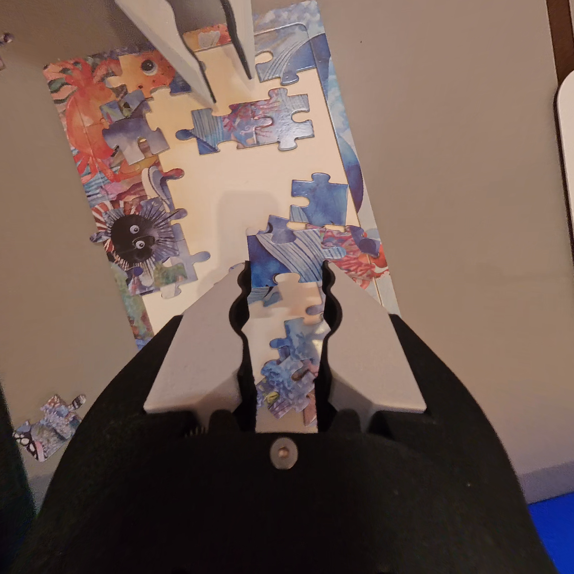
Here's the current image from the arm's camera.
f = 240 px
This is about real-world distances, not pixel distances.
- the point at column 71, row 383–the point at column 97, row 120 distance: 20.9 centimeters.
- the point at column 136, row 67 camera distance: 18.6 centimeters.
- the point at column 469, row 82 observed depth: 20.1 centimeters.
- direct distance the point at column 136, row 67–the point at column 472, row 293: 32.9 centimeters.
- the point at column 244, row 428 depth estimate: 20.0 centimeters.
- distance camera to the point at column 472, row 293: 20.9 centimeters.
